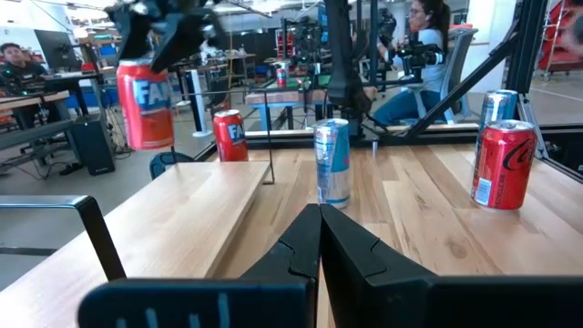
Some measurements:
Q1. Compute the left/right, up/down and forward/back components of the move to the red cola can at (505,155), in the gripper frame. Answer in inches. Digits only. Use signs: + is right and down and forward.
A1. [10.6, 2.5, 10.8]

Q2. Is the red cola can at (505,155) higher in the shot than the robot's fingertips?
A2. Yes.

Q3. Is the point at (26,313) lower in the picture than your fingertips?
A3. Yes.

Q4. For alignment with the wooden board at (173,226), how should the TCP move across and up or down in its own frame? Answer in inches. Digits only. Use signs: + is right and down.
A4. [-6.4, 5.6]

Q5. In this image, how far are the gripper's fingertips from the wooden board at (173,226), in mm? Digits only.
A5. 313

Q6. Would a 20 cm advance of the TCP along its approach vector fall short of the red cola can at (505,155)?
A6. Yes.

